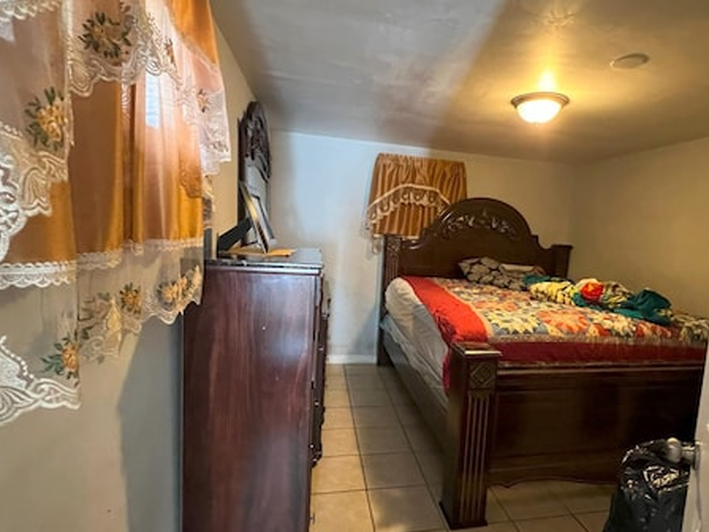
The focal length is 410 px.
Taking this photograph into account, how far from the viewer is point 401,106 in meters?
2.72

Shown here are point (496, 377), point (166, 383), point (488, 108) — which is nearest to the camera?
point (166, 383)

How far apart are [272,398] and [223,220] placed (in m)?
1.10

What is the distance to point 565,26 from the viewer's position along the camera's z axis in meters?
1.51

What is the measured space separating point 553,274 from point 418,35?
3124 millimetres

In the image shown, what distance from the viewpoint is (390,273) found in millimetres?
3865

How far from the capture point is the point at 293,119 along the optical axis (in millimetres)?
3365

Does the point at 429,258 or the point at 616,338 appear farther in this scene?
the point at 429,258

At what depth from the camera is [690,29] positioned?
1.43 m

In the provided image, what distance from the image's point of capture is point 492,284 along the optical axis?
139 inches

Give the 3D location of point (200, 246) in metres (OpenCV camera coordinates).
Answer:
(-0.37, -0.05, 1.09)

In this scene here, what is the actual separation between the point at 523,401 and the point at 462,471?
423mm

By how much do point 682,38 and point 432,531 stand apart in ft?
7.68

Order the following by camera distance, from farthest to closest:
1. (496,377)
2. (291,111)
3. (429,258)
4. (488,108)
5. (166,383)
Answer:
(429,258) → (291,111) → (488,108) → (496,377) → (166,383)

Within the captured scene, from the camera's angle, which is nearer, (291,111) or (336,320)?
(291,111)

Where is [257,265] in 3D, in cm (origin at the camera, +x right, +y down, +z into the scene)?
(-29, 0, 131)

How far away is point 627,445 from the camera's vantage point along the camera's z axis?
1.88m

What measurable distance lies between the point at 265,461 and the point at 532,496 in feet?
4.99

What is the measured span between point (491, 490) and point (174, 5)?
239cm

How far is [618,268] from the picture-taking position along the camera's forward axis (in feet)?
11.6

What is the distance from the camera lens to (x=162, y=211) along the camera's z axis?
869 millimetres

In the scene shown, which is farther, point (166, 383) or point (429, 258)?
point (429, 258)

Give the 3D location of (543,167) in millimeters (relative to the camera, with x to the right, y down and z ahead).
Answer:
(2033, -1054, 4163)
